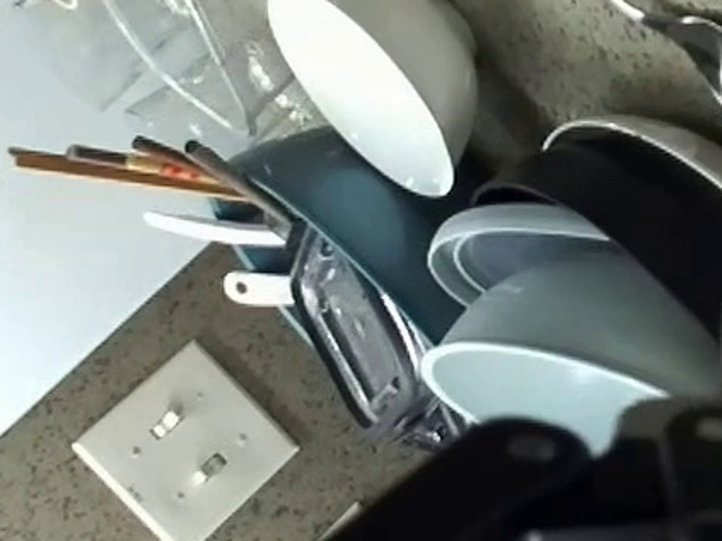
Identify the one closer to the camera: point x=536, y=442 or point x=101, y=63. Looks like point x=536, y=442.
Next: point x=366, y=442 or point x=603, y=226, which is closer to the camera? That would be point x=603, y=226.
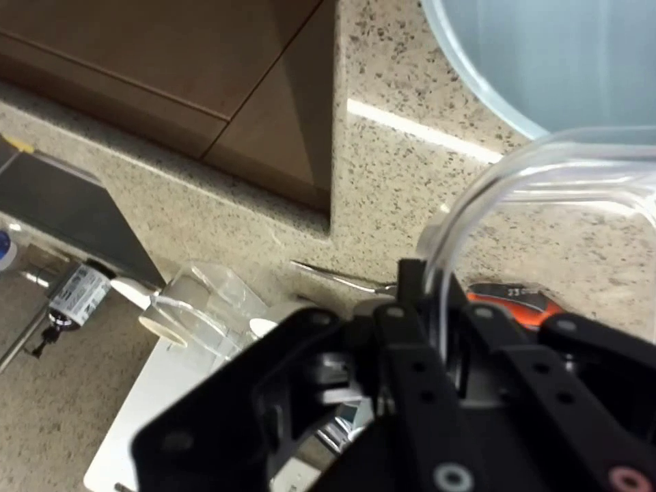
Identify the one closer to the camera: point x=288, y=80 or point x=25, y=443. Looks like point x=288, y=80.
Next: point x=391, y=235 or point x=460, y=334, which is closer to the camera? That would be point x=460, y=334.
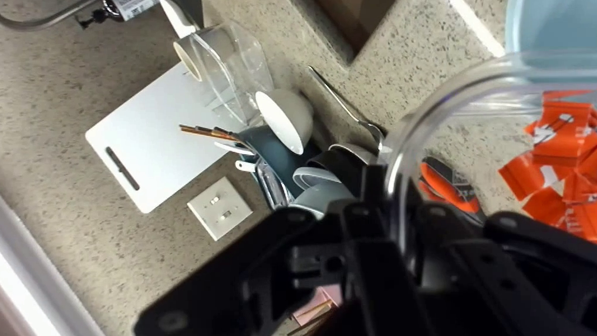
Identify the one closer to the camera: point x=142, y=196 or point x=202, y=285. Looks like point x=202, y=285.
Next: point x=259, y=259 or point x=428, y=81, which is closer to the camera? That would be point x=259, y=259.
